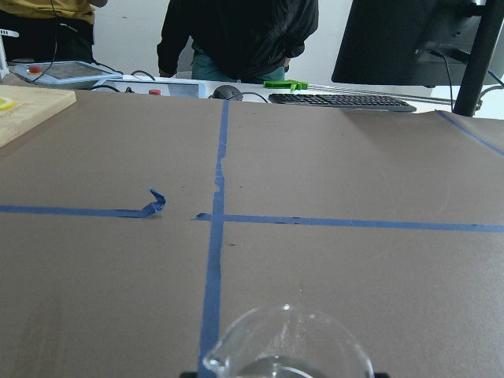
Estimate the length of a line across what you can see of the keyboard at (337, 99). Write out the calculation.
True size ~ 45.5 cm
Opposite edges: (269, 95), (410, 105)
Apparent size = sqrt((410 - 269)**2 + (105 - 95)**2) = 141 px
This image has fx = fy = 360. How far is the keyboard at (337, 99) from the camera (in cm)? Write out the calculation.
Depth = focal length * true size / apparent size = 360 * 45.5 / 141 = 116.2 cm
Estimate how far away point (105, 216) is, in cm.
28.9
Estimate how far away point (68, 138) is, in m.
0.428
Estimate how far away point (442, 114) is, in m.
0.691
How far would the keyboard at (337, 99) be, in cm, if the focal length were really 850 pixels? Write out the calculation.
Depth = focal length * true size / apparent size = 850 * 45.5 / 141 = 274.3 cm
